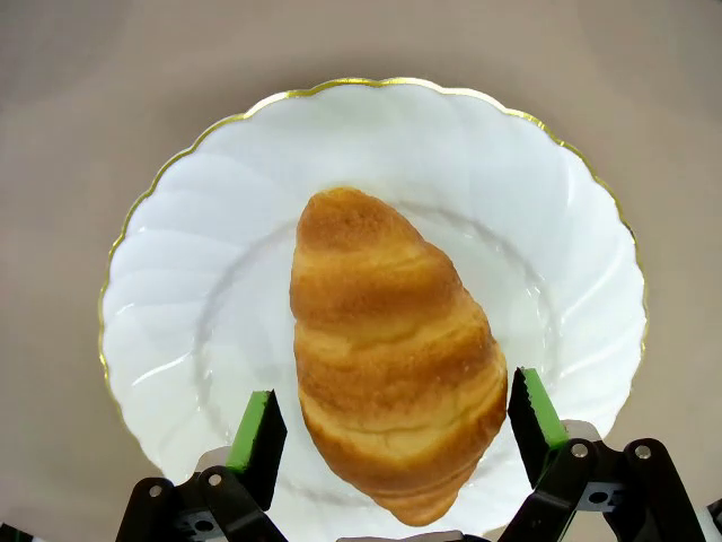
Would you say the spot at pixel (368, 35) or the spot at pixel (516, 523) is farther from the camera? the spot at pixel (368, 35)
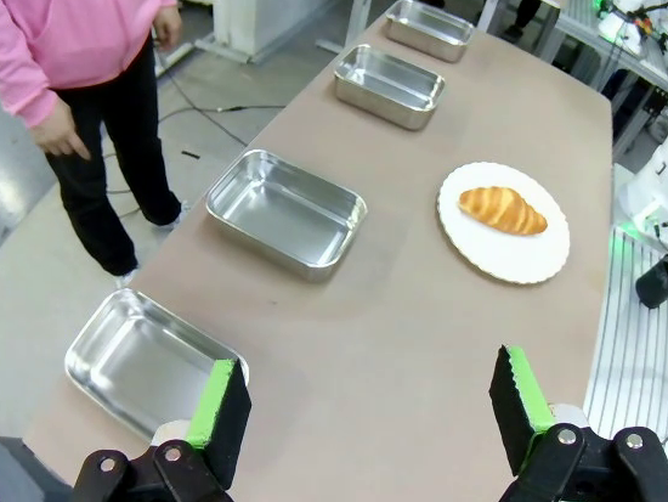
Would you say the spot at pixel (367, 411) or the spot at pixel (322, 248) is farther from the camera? the spot at pixel (322, 248)
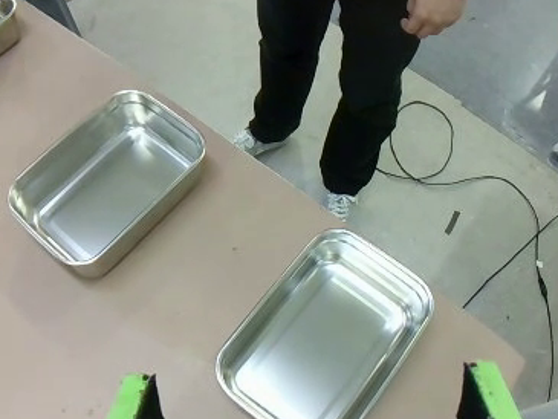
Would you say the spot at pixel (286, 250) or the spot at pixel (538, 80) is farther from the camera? the spot at pixel (538, 80)
